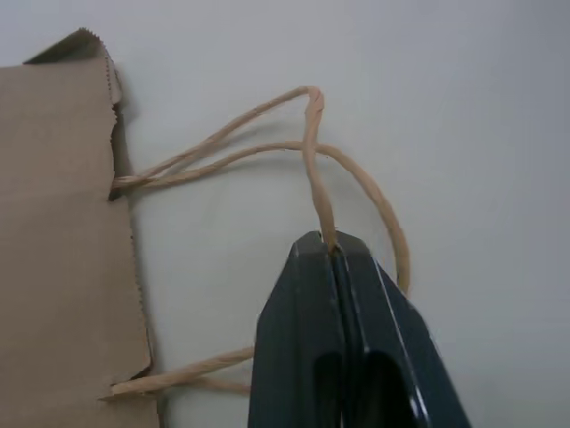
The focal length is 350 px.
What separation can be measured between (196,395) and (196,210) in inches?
2.28

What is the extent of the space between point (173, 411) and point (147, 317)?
28mm

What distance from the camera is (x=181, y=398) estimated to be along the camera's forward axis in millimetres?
94

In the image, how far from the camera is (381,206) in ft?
0.356

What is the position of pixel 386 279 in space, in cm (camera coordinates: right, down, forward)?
(2.2, 1.3, 7.1)

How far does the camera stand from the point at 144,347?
98 mm

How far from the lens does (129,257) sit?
11.4 centimetres

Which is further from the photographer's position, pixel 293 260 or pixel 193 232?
pixel 193 232

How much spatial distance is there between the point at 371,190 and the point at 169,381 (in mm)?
80

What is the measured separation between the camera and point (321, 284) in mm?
68

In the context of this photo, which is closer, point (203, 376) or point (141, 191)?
point (203, 376)

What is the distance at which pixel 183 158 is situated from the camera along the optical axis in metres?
0.130

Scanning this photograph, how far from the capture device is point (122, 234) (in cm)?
11.8

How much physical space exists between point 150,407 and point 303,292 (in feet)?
0.189

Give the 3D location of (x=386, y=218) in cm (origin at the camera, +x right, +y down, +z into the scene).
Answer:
(3.3, 0.0, 10.7)

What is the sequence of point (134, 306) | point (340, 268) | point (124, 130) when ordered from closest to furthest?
point (340, 268)
point (134, 306)
point (124, 130)

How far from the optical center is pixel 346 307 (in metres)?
0.064

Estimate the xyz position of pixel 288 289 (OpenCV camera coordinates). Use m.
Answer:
(0.002, 0.015, 0.070)

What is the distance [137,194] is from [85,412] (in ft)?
0.231

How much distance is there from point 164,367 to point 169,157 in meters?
0.074

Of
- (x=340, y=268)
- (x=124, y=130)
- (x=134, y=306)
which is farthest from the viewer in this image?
(x=124, y=130)

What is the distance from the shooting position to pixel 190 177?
0.417 ft
